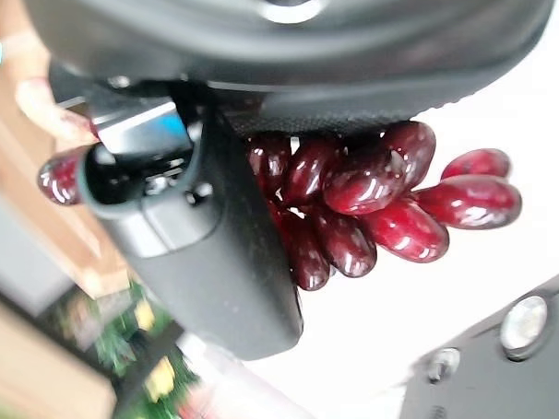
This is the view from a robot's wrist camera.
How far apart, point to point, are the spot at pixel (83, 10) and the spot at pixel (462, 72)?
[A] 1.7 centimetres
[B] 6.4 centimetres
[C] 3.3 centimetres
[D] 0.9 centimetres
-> [B]
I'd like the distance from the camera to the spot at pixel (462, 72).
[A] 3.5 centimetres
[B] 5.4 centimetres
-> [B]
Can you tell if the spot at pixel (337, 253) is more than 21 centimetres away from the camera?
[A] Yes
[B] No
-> [B]
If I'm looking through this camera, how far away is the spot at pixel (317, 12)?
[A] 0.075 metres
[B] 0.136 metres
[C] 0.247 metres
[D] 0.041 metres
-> [D]
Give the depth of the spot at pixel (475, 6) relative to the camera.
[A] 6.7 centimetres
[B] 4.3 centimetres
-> [B]
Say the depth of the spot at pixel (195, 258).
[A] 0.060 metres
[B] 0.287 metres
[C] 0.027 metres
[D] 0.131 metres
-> [A]
